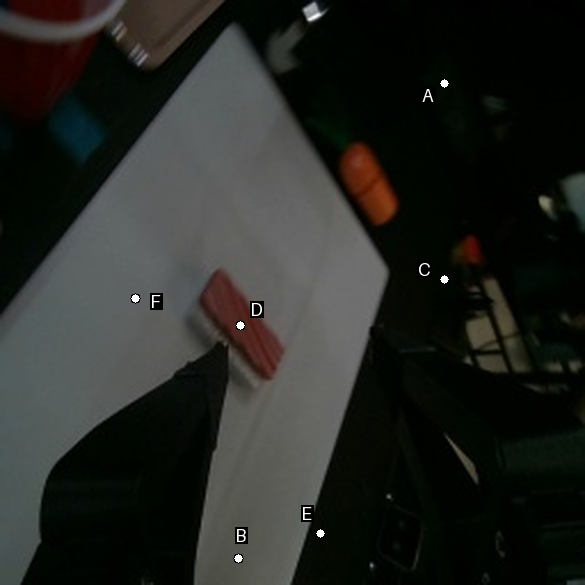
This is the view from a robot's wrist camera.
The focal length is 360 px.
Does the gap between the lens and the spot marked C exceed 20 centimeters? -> Yep
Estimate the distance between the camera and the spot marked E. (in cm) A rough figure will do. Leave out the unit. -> 34
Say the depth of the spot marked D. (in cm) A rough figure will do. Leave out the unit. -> 27
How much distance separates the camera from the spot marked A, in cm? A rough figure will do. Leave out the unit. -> 59
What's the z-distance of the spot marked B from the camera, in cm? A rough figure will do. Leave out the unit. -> 28
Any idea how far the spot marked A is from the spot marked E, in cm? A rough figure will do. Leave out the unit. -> 56
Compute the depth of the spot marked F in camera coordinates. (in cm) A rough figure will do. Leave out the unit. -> 26
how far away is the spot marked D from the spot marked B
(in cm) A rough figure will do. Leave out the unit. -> 14
